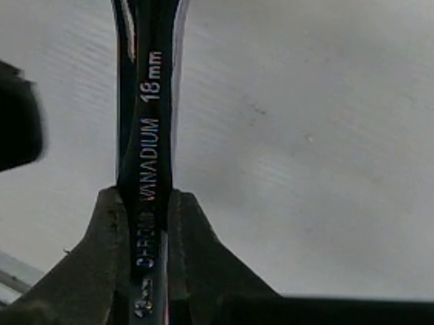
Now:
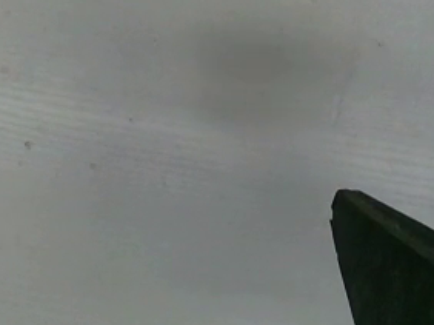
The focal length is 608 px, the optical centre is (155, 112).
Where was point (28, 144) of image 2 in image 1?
[308, 136]
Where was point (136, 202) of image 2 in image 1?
[410, 232]
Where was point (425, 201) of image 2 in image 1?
out of view
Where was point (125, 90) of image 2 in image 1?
out of view
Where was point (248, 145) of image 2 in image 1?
out of view
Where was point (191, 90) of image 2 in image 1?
out of view
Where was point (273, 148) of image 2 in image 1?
out of view
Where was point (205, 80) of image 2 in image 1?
out of view
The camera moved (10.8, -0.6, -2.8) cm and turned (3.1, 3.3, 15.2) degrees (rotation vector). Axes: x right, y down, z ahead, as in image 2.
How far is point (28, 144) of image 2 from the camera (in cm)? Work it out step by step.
Same point in image 1: (308, 136)
Lens distortion: small
With the camera's turn undone = (308, 136) rotated by (-3.1, -3.3, -15.2) degrees = (277, 132)
Disparity in x = 277 - 28 = 249 px
Pixels from centre = 277 - 155 = 122 px
Depth = (focal length * move right - pixels from centre * move ahead) / disparity = (608 * 10.8 - 122 * (-2.8)) / 249 = (6566.4 - (-341.6)) / 249 = 6908 / 249 = 27.7 cm
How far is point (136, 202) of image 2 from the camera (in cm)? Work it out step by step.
Same point in image 1: (410, 232)
Lens distortion: small
With the camera's turn undone = (410, 232) rotated by (-3.1, -3.3, -15.2) degrees = (398, 197)
Disparity in x = 398 - 136 = 262 px
Pixels from centre = 398 - 155 = 243 px
Depth = (focal length * move right - pixels from centre * move ahead) / disparity = (608 * 10.8 - 243 * (-2.8)) / 262 = (6566.4 - (-680.4)) / 262 = 7246.8 / 262 = 27.7 cm
